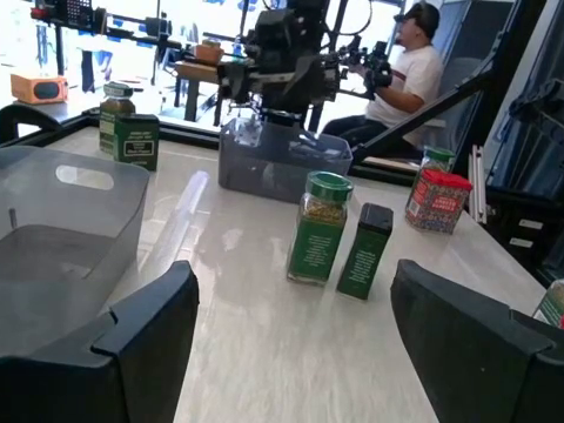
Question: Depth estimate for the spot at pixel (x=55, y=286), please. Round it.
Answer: 23 cm

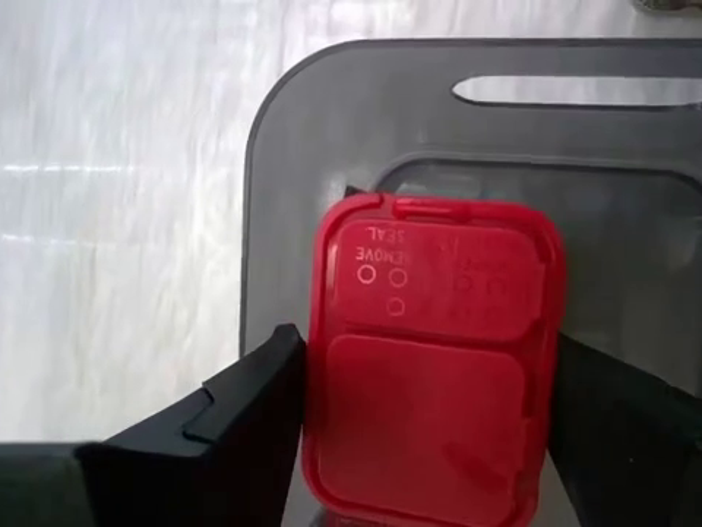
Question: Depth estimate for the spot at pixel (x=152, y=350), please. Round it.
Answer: 20 cm

